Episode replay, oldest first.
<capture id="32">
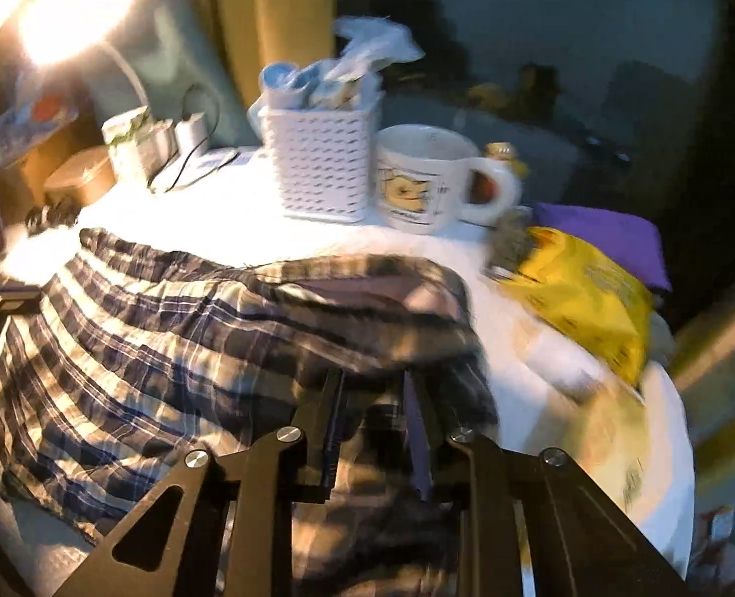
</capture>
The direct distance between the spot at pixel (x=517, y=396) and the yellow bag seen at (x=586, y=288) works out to 8.9 cm.
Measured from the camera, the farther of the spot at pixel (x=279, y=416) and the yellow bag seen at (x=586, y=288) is the yellow bag seen at (x=586, y=288).
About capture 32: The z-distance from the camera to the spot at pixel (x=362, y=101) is 21.3 cm.
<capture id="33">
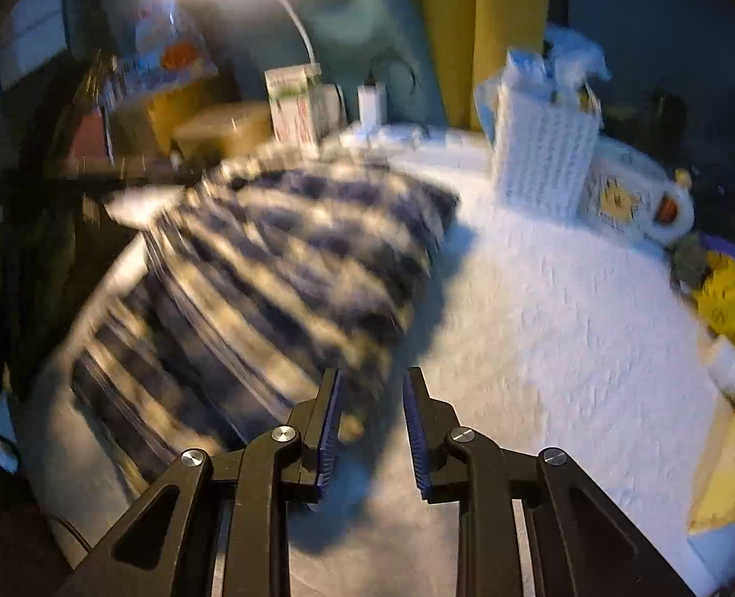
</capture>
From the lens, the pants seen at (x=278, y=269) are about 18.2 cm away.
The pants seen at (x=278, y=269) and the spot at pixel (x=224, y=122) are 34.5 cm apart.
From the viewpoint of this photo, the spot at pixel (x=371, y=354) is 15.9 cm away.
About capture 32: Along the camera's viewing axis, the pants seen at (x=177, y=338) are 17.1 cm out.
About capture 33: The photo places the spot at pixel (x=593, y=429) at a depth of 13.5 cm.
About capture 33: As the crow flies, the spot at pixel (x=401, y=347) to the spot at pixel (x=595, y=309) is 15.5 cm.
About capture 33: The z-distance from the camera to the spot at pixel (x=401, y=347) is 18.8 cm.
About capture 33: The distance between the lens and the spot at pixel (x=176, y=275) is 19.1 cm.
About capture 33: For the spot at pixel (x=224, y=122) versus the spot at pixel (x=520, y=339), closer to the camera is the spot at pixel (x=520, y=339).
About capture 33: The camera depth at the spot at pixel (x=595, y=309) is 18.8 cm.
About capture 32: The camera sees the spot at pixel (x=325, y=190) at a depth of 27.5 cm.
